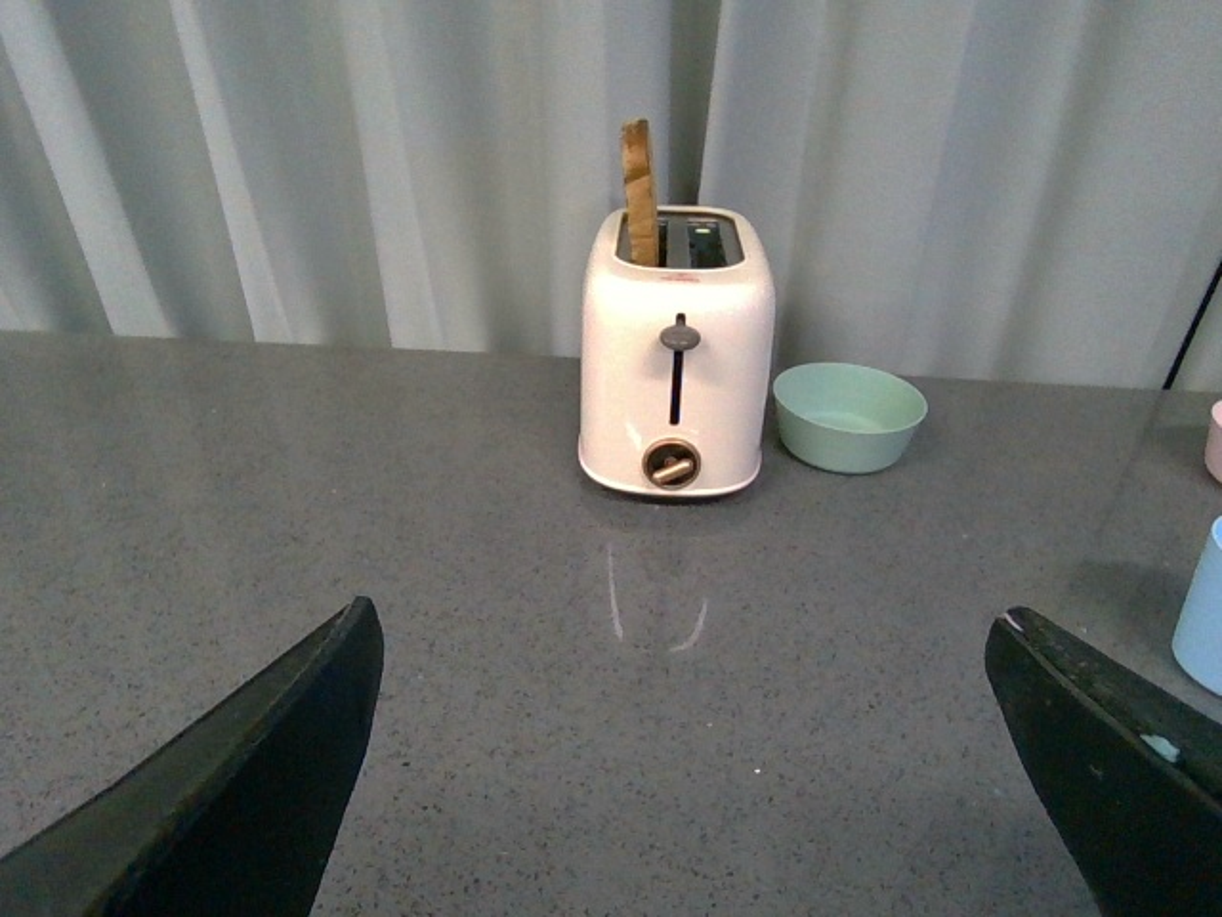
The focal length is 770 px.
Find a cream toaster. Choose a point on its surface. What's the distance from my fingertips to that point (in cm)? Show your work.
Where the fingertips would meet: pixel (677, 630), depth ≈ 10.2 cm
Cream toaster: pixel (676, 335), depth ≈ 45.6 cm
Ahead = object depth − fingertip depth = 45.6 − 10.2 = 35.4 cm
Right of the fingertips ≈ 3.1 cm
Down from the fingertips ≈ -10.1 cm
Distance = √(ahead² + right² + down²) = √(35.4² + 3.1² + (-10.1)²) = 36.9 cm
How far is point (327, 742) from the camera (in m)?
0.09
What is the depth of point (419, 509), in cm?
55.1
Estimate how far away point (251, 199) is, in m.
0.70
